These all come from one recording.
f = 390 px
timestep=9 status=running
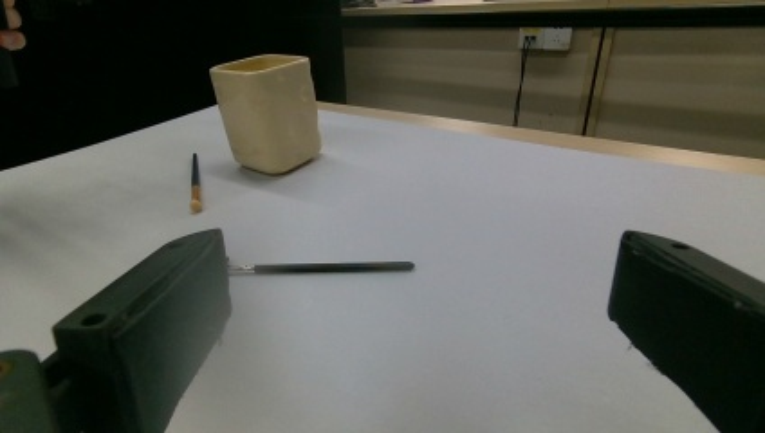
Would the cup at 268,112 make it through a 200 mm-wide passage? Yes
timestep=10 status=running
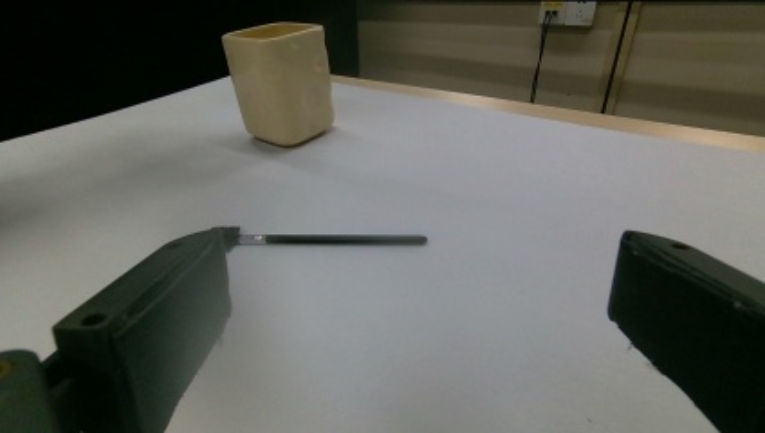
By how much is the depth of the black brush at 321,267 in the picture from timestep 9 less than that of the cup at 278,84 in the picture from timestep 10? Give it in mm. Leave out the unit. 95
